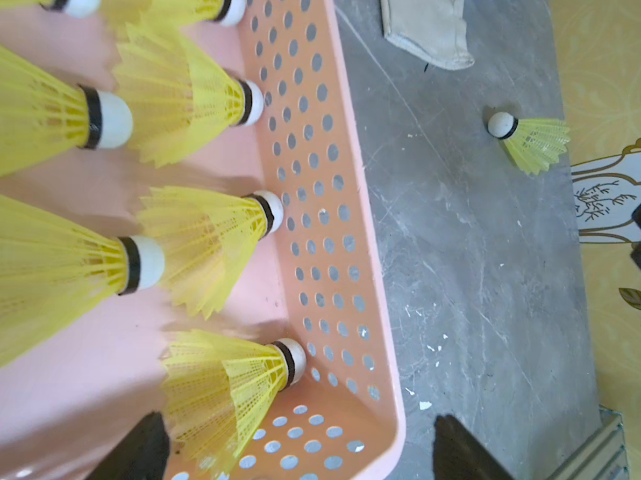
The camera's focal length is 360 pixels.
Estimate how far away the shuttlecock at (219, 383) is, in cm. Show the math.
Actual size ≈ 6.3 cm
Endpoints: (169, 346), (264, 417)
Size in the image = √((264 - 169)² + (417 - 346)²) = 119 px
Depth = focal length · actual size / size in the image = 360 · 6.3 / 119 = 19.1 cm
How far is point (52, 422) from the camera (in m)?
0.167
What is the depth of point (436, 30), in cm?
36.3
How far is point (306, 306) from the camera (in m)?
0.220
